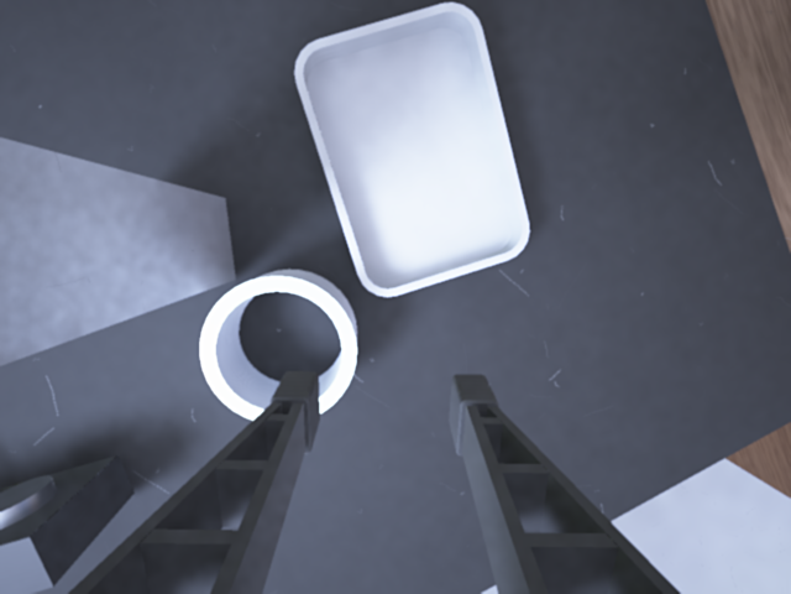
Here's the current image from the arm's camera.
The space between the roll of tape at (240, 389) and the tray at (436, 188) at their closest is 18 millimeters.
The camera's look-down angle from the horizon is 80°.
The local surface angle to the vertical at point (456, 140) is 90°.
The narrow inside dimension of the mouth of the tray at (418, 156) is 110 millimeters.
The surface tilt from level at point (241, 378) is 90°.
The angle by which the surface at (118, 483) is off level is 90°.
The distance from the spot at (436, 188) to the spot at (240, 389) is 187 millimeters.
